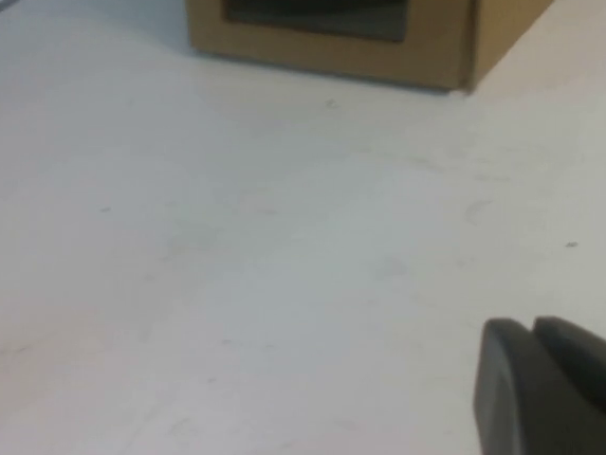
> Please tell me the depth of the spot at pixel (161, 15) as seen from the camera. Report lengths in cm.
70.9cm.
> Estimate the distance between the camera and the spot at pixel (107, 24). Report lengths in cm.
70.7cm.
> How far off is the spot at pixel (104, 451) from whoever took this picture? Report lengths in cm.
27.7cm.
